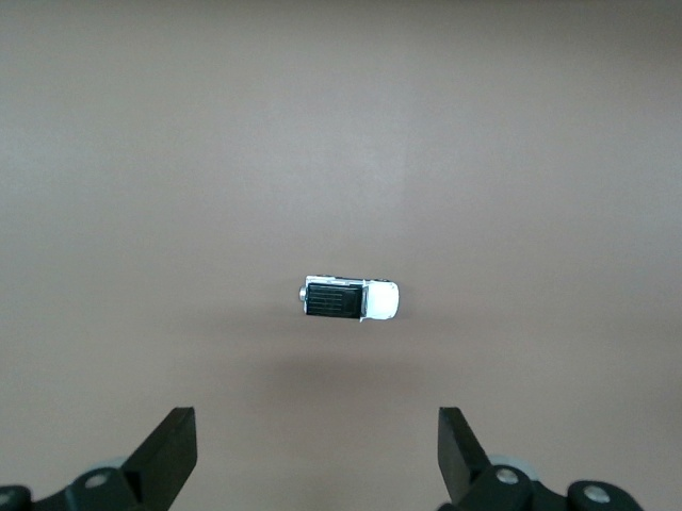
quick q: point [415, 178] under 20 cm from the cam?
No
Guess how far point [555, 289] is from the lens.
Estimated at 57.3 cm.
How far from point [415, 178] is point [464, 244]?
11.3 cm or so.
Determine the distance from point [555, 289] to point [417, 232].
The distance is about 21.0 cm.
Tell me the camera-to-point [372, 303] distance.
54.4 cm or so.
